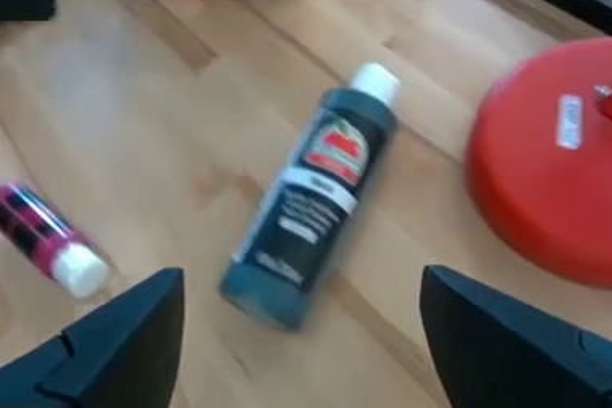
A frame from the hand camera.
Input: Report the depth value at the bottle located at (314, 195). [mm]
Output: Estimated at 274 mm.
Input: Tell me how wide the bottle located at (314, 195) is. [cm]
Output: It measures about 4.5 cm.
